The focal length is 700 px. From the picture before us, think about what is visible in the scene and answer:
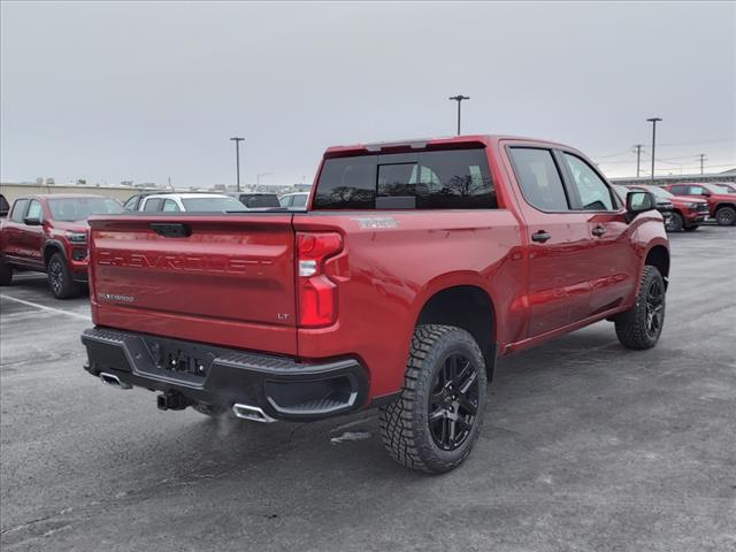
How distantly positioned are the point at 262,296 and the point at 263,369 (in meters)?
0.35

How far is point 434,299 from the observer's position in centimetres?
406

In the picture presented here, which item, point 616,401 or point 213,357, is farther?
point 616,401

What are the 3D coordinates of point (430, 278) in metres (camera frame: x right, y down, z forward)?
(0.33, 0.02, 3.72)

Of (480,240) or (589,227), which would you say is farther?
(589,227)

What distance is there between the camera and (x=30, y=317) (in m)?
9.91

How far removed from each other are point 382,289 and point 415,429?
0.81 meters

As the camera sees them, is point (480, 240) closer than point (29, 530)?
No

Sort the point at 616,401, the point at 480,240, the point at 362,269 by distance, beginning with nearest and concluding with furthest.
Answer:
the point at 362,269 < the point at 480,240 < the point at 616,401

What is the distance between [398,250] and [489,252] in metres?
0.90

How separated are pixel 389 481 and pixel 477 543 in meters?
0.82

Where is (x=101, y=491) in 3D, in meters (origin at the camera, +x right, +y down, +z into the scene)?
(-1.48, 1.20, 3.91)

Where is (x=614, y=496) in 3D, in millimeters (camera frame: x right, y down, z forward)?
(1275, 1139, 3631)

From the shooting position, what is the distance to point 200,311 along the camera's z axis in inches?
141

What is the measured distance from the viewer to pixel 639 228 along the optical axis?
249 inches

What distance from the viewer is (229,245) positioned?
341 cm

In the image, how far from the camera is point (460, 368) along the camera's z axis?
13.5 ft

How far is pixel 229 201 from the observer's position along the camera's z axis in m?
14.4

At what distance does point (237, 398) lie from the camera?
3.37m

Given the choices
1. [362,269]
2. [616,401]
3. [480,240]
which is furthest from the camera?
[616,401]

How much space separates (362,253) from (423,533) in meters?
1.35

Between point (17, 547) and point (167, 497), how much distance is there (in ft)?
2.47

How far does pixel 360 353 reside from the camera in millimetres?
3377
